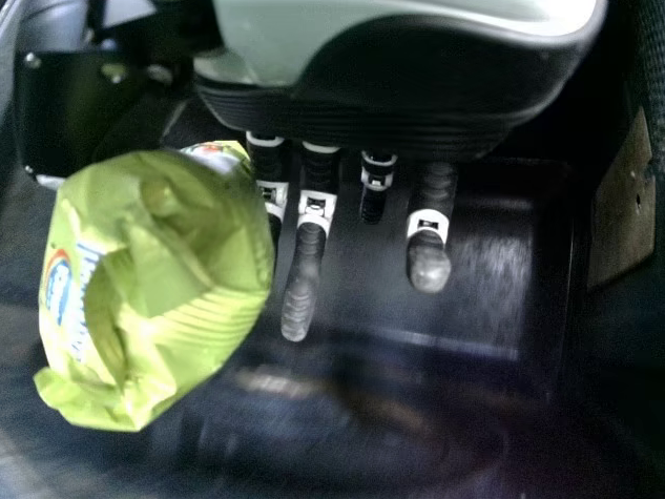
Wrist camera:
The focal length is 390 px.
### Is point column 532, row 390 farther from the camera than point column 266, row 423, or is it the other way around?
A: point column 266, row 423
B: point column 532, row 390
B

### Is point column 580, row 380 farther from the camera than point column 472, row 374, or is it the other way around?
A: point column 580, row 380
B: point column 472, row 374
B

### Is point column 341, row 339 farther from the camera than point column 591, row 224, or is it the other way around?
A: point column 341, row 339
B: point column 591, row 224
A

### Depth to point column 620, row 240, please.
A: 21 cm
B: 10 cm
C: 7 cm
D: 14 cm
D

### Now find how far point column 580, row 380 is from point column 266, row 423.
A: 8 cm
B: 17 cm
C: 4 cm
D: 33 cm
B

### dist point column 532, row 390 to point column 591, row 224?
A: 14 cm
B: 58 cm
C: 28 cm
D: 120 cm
A

